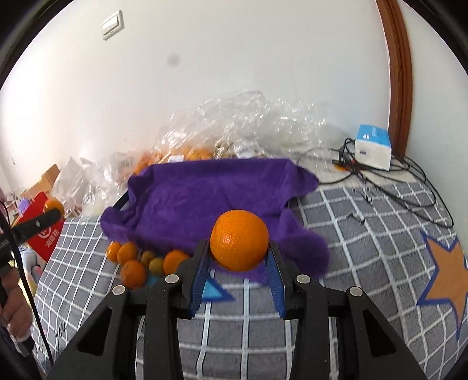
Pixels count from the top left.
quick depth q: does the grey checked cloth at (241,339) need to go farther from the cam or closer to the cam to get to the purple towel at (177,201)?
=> Farther.
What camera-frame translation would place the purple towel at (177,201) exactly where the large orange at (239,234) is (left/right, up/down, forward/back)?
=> Right: 115 millimetres, down: 17 millimetres, back: 226 millimetres.
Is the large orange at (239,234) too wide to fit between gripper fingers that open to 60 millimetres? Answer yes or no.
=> No.
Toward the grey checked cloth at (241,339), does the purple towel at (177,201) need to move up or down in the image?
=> Down.
